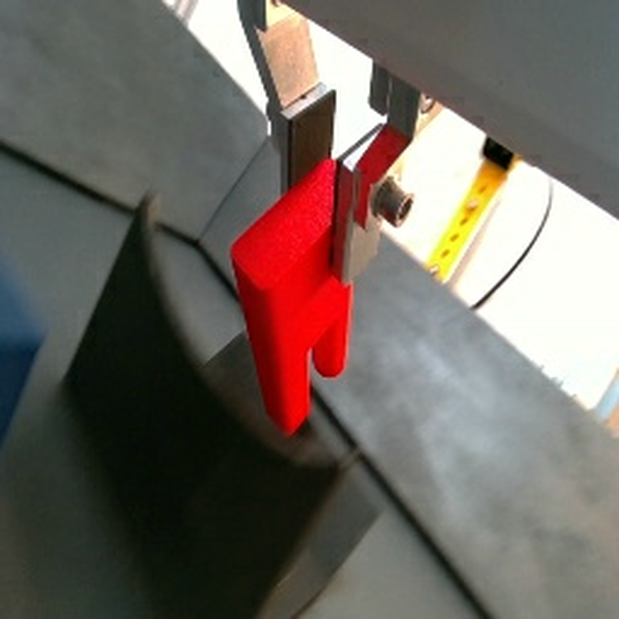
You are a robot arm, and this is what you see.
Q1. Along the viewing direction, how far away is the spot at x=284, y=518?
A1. About 10.9 centimeters

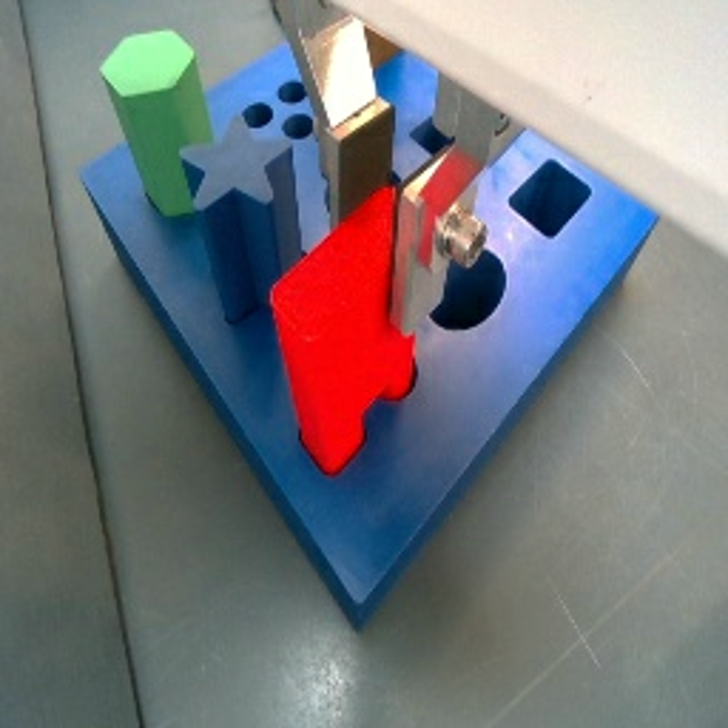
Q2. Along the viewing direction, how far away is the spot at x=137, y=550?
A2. About 20.9 centimeters

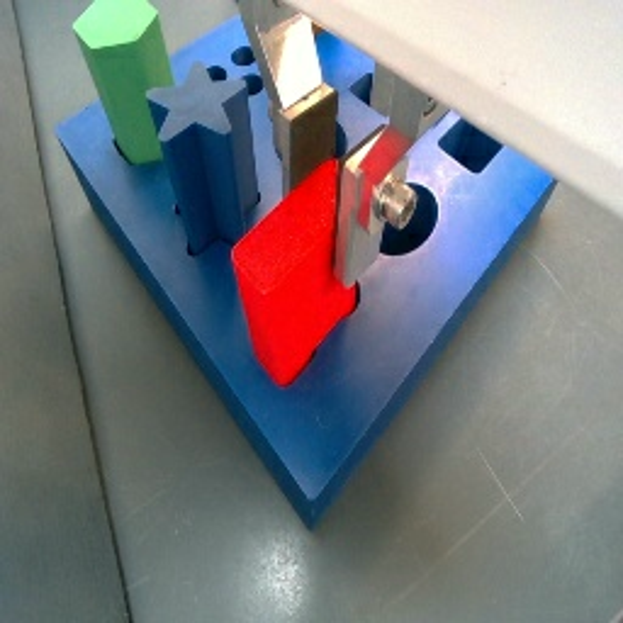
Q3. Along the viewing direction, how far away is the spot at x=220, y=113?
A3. About 16.0 centimeters

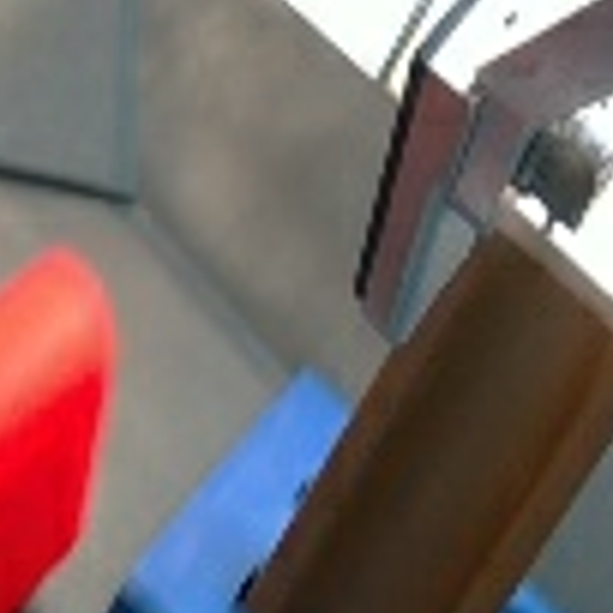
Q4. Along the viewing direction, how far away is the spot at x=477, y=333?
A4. About 24.0 centimeters

